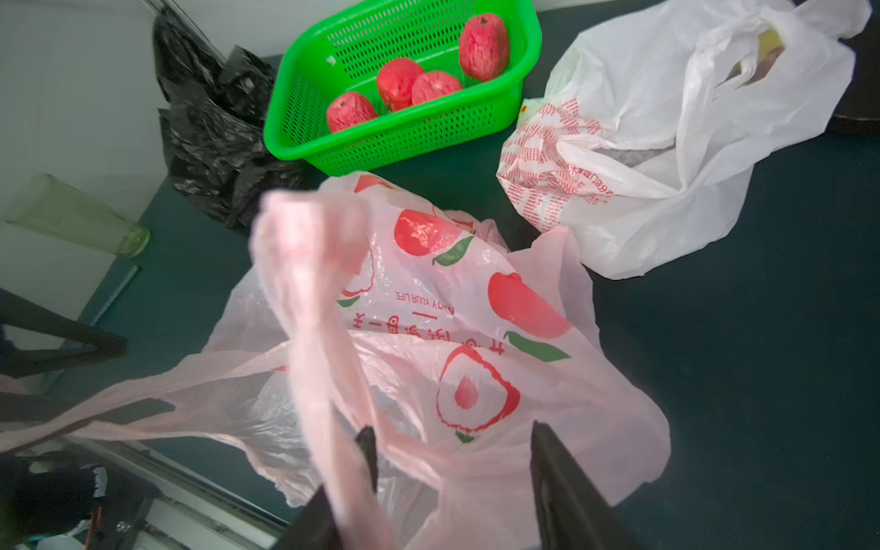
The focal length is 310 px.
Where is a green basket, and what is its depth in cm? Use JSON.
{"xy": [331, 63], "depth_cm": 52.4}
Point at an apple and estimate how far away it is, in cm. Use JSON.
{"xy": [349, 111], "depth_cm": 44.0}
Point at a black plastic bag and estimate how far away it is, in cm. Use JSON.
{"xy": [224, 168], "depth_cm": 46.8}
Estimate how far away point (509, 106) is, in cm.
39.6
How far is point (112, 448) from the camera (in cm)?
40.5
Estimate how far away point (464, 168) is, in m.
0.423
